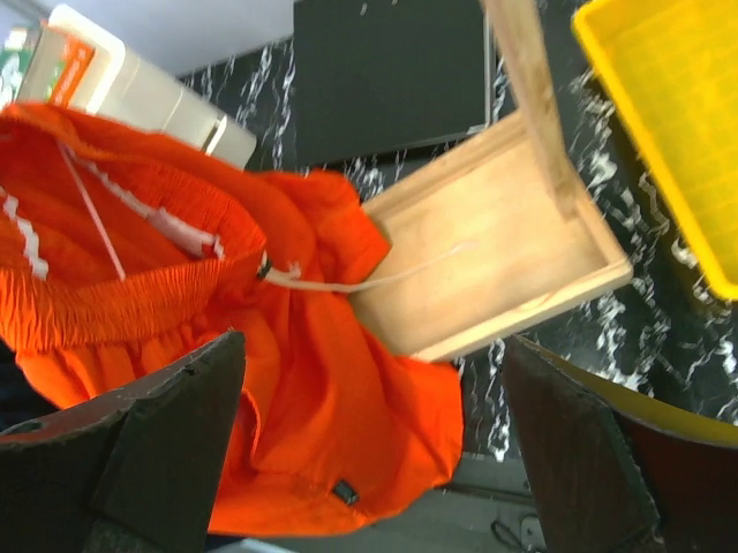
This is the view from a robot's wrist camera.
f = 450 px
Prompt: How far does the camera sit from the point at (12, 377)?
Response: Its depth is about 13.1 in.

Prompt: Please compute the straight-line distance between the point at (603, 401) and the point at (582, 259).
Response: 19.0 in

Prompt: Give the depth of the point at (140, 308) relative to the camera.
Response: Roughly 12.3 in from the viewpoint.

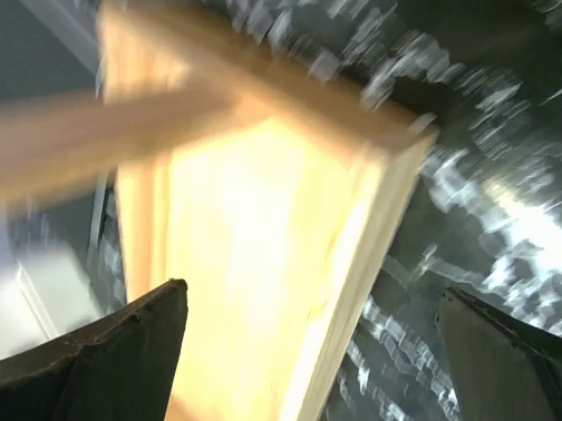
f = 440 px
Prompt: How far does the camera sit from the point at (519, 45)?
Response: Its depth is about 7.6 in.

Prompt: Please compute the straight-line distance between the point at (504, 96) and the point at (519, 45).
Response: 0.9 in

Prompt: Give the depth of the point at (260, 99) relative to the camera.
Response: Roughly 9.6 in from the viewpoint.

